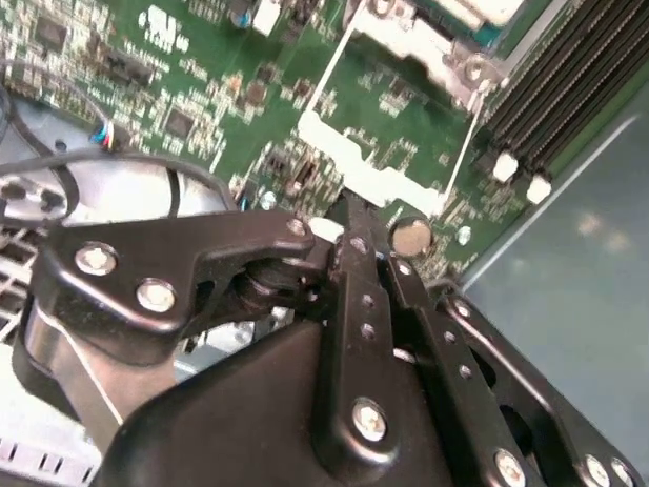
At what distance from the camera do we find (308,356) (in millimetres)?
77

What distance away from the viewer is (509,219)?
21.0 centimetres

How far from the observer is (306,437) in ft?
0.203

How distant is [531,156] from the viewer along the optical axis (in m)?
0.187

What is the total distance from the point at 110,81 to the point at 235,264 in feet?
0.426

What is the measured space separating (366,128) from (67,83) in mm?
130

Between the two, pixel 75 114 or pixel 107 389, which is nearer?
pixel 107 389

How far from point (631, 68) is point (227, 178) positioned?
0.181m

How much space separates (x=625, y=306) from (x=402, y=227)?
3.87 inches

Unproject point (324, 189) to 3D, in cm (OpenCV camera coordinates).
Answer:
(0.0, -2.6, 20.1)

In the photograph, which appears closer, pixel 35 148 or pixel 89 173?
pixel 35 148

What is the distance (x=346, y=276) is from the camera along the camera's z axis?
0.326 feet

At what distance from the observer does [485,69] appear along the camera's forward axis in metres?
0.167

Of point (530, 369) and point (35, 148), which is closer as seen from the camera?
point (530, 369)

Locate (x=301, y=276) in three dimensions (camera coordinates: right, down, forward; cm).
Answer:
(-0.6, 0.9, 11.1)

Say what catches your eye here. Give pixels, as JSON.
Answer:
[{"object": "cpu cover", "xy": [355, 151]}]

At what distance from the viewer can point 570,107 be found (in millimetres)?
178

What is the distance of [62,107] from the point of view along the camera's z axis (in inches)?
7.14
